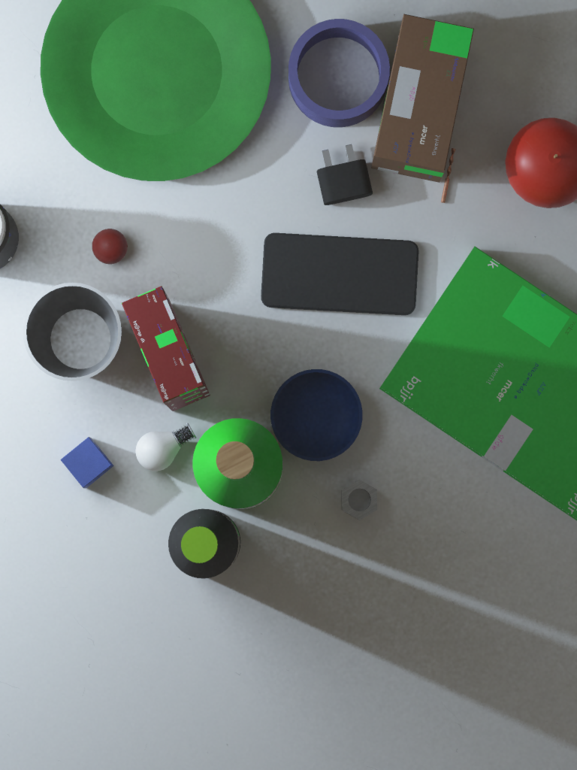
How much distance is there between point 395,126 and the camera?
2246 millimetres

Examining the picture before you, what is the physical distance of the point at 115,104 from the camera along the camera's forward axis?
2324 mm

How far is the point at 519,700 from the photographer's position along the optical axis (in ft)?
7.542

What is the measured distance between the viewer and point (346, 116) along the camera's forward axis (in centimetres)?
227.9

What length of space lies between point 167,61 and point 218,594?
1.618ft

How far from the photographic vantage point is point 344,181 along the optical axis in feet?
7.545

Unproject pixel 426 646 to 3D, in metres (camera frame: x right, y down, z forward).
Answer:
(0.126, 0.239, 2.301)

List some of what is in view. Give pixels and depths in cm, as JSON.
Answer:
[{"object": "bottle", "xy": [238, 463], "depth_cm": 200.9}, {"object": "plug", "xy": [343, 179], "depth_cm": 230.0}]

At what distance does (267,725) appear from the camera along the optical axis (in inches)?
90.45

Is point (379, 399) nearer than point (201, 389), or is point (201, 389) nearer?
point (201, 389)

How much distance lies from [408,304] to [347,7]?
0.283 m

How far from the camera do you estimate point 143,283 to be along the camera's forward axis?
2319 millimetres

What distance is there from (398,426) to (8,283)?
1.254 feet

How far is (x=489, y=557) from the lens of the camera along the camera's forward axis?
90.77 inches

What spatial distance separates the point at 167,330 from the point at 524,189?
0.364m

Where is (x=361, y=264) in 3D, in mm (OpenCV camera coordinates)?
(67, -111, 2312)

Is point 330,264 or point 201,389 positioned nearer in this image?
point 201,389
